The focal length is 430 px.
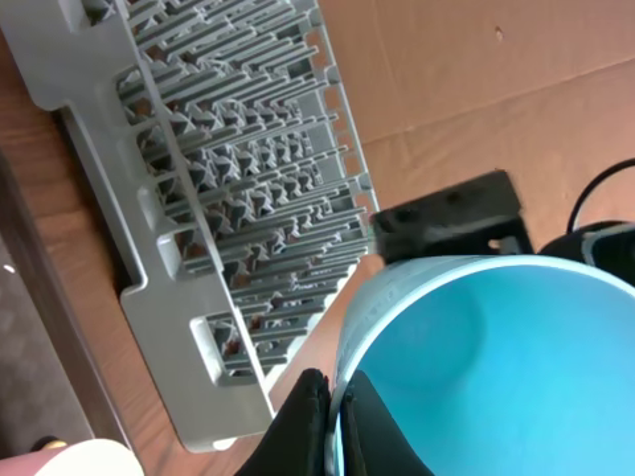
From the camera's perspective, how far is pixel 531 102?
753 millimetres

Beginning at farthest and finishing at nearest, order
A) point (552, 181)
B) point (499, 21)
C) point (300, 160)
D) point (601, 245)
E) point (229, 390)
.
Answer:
point (552, 181) → point (499, 21) → point (300, 160) → point (229, 390) → point (601, 245)

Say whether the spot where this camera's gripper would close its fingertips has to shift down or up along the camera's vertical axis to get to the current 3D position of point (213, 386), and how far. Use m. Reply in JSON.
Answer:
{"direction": "down", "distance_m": 0.089}

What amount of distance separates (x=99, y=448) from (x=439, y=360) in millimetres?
188

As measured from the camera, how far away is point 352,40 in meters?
0.808

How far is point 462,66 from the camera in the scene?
76.6cm

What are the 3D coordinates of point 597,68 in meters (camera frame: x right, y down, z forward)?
(0.472, -0.287, 0.705)

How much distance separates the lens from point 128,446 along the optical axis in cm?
33.0

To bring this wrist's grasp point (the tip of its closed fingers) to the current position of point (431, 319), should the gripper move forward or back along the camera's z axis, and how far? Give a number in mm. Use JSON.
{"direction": "forward", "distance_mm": 42}

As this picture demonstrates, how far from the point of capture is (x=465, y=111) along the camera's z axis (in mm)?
792

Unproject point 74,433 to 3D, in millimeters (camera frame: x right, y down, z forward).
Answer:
(-168, 135, 299)

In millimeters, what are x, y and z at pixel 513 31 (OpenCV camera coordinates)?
(337, -355, 722)

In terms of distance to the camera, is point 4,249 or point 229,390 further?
point 229,390

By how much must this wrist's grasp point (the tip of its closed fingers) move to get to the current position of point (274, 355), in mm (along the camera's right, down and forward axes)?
(-42, 77, 314)

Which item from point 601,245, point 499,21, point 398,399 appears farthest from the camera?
point 499,21

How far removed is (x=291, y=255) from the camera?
549mm

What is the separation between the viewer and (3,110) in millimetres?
304

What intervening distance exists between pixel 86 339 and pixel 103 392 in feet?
0.135

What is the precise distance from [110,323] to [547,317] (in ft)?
1.084

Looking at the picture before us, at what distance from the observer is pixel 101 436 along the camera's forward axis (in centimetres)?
31.6

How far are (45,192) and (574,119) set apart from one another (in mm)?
798

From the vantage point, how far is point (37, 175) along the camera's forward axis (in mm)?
316

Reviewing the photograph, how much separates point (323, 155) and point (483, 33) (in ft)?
1.189

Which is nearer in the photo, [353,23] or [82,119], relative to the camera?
[82,119]

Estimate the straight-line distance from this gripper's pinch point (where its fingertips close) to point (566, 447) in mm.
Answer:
62

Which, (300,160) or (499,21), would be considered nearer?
(300,160)

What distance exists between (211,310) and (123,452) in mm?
119
